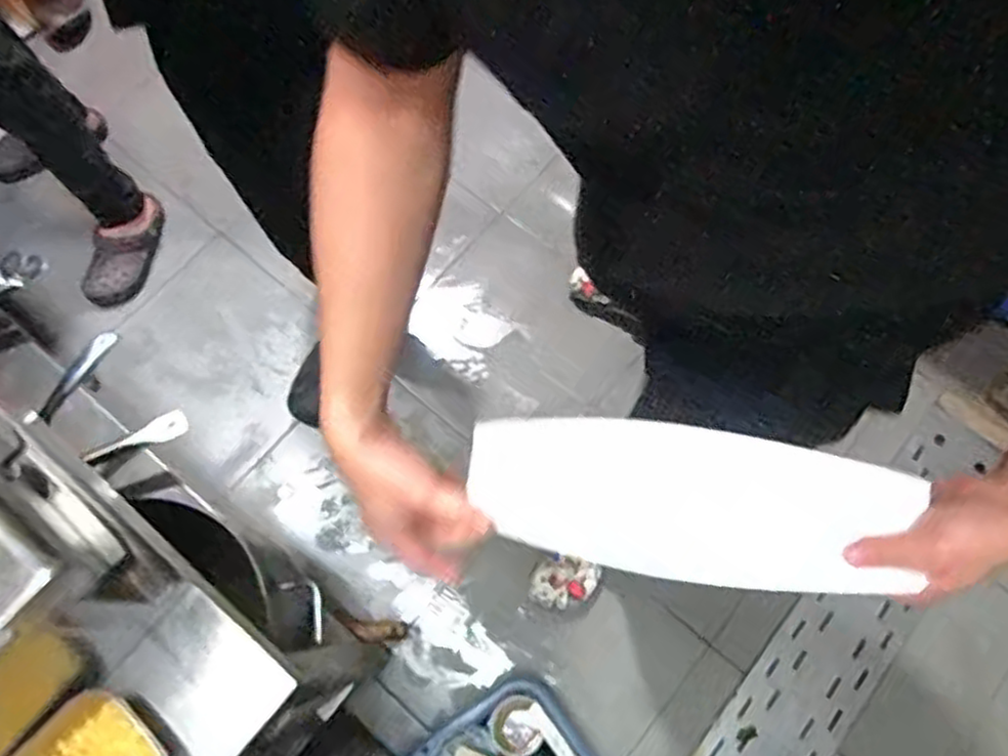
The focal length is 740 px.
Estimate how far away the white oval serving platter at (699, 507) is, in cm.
50.8
